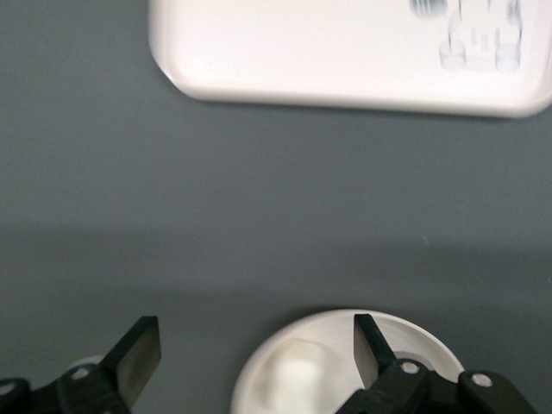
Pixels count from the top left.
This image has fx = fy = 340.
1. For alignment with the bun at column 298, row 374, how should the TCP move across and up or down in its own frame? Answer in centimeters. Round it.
right: 3, down: 9
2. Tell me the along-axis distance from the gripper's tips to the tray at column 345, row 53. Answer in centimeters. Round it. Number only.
11
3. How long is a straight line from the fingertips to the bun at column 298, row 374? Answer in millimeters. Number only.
152
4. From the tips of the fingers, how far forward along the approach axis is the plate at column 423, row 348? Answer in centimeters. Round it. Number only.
11
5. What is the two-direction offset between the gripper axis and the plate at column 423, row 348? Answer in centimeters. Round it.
right: 13, down: 6
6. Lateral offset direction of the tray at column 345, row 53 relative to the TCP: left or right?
right
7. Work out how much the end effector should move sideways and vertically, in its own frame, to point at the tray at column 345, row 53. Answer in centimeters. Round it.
right: 6, up: 17
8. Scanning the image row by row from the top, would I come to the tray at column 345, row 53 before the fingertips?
yes
